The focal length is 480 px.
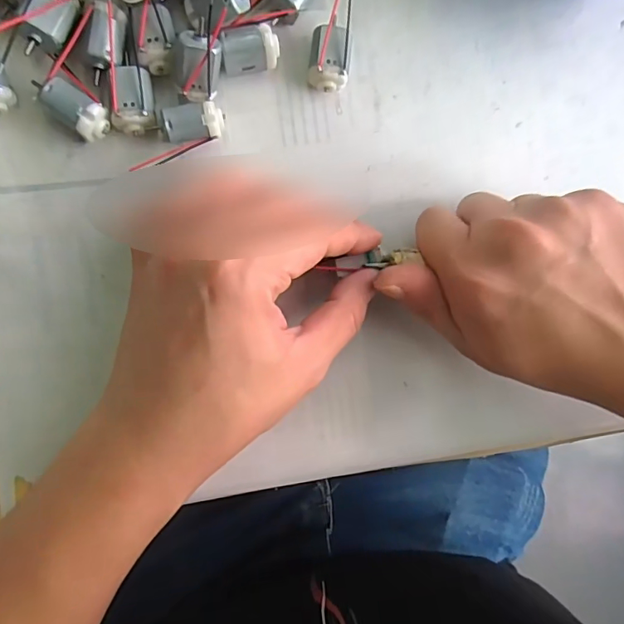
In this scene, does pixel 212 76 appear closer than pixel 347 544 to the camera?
Yes

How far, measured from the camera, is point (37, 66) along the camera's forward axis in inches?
8.85

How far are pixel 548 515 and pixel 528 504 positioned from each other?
896mm

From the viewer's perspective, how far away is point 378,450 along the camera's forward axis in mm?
254

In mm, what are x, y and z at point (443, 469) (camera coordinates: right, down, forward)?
(108, 130, 399)

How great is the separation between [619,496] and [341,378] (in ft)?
4.060

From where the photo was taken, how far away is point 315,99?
0.804ft

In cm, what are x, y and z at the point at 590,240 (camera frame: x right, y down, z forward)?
(11.3, -2.9, 19.6)

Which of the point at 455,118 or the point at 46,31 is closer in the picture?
the point at 46,31

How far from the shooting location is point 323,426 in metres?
0.250

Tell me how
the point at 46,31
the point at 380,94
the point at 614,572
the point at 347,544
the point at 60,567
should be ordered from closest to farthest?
the point at 60,567 → the point at 46,31 → the point at 380,94 → the point at 347,544 → the point at 614,572

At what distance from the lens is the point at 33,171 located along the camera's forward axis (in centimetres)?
22.6

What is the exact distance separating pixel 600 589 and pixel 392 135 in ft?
4.395

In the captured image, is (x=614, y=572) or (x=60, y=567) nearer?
(x=60, y=567)

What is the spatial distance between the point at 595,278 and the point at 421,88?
0.132 metres

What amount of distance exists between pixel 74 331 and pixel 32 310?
2.1cm

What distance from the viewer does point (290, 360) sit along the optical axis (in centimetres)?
19.3

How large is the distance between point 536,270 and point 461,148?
0.305 feet

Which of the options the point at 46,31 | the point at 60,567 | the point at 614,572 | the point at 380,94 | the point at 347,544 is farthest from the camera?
the point at 614,572

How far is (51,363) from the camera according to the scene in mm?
229

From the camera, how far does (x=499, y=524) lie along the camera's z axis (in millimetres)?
406

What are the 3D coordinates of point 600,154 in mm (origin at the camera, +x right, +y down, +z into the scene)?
(160, -87, 269)
